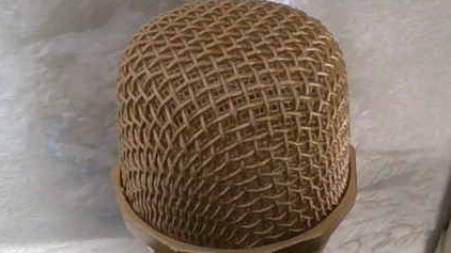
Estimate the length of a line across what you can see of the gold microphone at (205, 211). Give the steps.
Physical span: about 5.0 cm
Opposite edges: (122, 211), (347, 211)
Apparent span = 347 - 122 = 225 px
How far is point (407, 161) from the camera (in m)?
0.177
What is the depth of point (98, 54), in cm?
10.6
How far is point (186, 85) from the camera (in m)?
0.083
